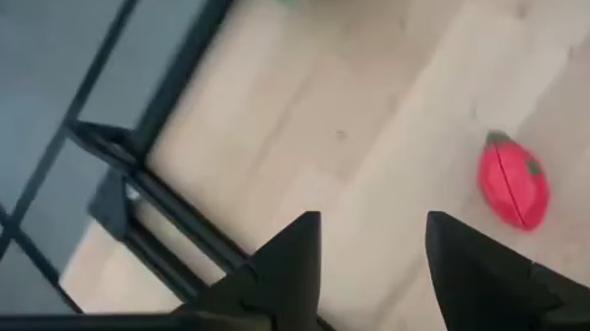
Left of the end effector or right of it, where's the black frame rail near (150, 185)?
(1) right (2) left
2

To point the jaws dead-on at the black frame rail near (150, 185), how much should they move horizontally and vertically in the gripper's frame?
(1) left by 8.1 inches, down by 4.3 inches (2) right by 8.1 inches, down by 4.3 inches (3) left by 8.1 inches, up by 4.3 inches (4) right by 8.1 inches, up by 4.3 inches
1

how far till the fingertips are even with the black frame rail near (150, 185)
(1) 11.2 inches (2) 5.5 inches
1

